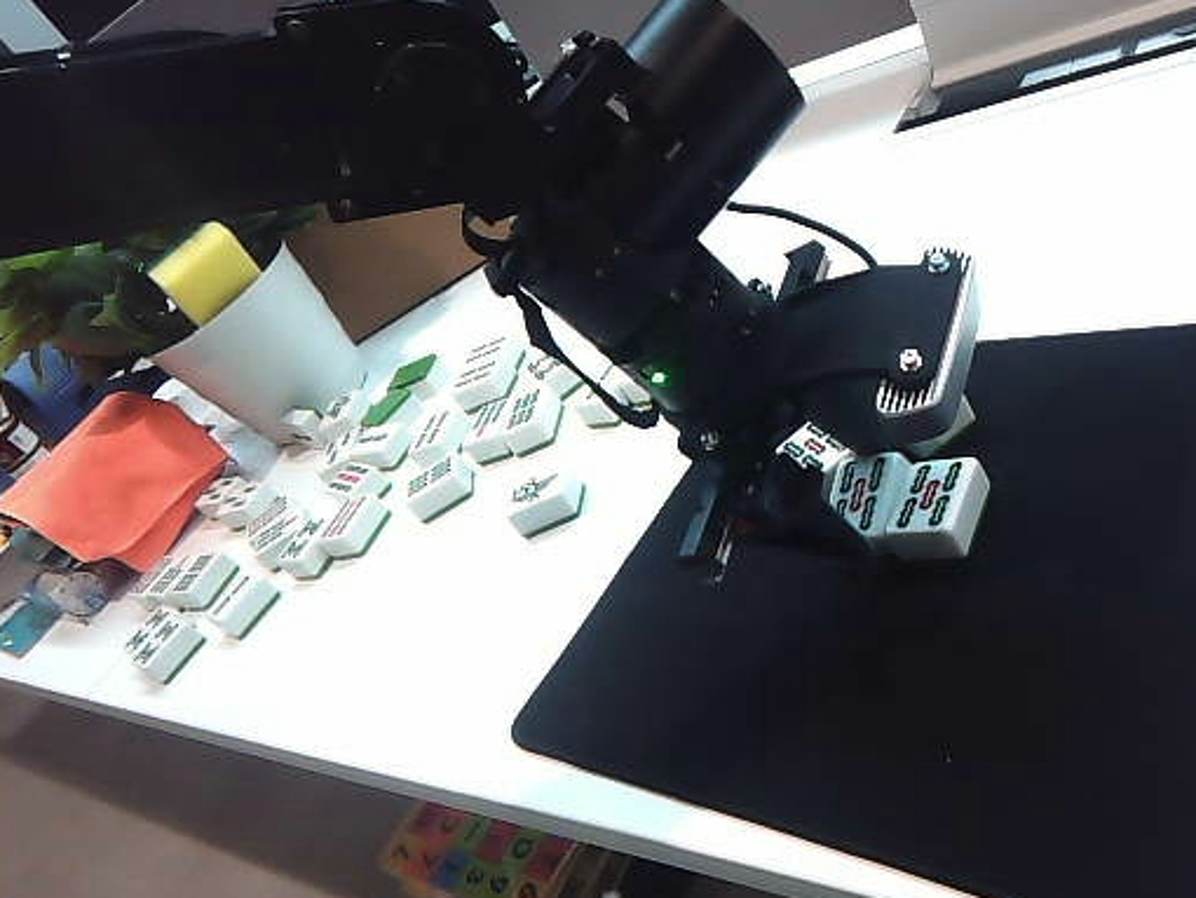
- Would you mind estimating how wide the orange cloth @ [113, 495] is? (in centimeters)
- about 16.2 cm
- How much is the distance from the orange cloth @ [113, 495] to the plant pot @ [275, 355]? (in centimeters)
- about 18.9 cm
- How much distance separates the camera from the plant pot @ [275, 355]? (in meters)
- about 0.961 m
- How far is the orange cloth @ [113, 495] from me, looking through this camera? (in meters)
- about 0.953 m
